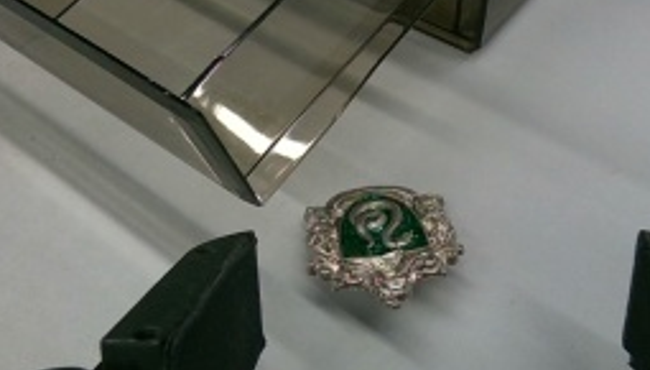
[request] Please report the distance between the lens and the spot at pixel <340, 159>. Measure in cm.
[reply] It's 14.7 centimetres away.
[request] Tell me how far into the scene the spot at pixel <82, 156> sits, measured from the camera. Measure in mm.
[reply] About 156 millimetres.
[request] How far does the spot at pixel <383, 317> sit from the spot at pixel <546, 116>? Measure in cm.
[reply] roughly 7.5 centimetres
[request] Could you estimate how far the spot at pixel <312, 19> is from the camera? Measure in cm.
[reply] That's 10.5 centimetres.
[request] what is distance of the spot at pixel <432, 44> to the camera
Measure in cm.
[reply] Somewhere near 17.1 centimetres.
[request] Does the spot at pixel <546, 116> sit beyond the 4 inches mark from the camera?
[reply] Yes.
